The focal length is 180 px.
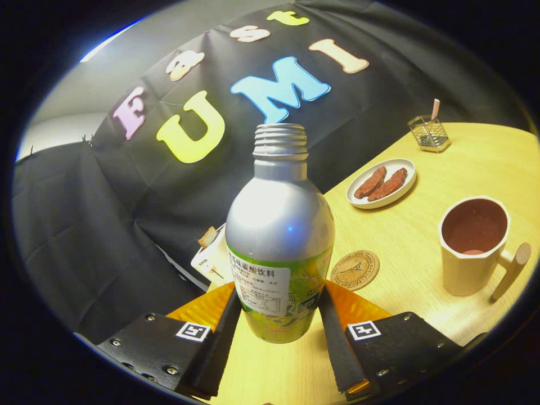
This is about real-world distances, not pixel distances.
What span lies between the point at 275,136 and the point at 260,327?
0.152m

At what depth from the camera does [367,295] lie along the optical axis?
0.214 m

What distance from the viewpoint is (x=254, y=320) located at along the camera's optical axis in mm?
112

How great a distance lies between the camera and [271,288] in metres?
0.090

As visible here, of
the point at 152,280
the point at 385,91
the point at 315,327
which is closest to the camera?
the point at 315,327

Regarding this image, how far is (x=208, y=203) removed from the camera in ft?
2.463

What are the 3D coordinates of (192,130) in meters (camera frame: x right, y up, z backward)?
(-0.326, 0.344, -0.669)

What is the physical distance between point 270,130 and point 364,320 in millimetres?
129

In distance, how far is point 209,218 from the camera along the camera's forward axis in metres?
0.769

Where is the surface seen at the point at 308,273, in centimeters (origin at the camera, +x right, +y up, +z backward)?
(2.0, -4.3, -8.9)

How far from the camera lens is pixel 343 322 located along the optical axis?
0.247ft

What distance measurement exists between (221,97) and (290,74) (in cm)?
30.4

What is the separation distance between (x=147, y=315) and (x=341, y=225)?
1.437ft

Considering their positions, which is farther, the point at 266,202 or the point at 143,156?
the point at 143,156

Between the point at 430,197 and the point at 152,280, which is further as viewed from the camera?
the point at 152,280

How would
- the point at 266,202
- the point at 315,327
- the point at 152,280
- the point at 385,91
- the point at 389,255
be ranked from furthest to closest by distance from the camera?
the point at 152,280, the point at 385,91, the point at 389,255, the point at 315,327, the point at 266,202

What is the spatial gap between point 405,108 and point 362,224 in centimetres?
72.4

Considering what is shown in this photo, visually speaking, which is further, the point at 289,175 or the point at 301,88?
the point at 301,88

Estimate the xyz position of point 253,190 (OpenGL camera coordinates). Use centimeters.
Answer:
(-0.8, 0.7, -9.2)

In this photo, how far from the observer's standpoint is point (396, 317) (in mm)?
61

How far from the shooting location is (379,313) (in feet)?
0.253

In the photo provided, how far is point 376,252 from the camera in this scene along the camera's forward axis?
0.276 meters

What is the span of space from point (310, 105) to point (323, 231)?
0.709 meters
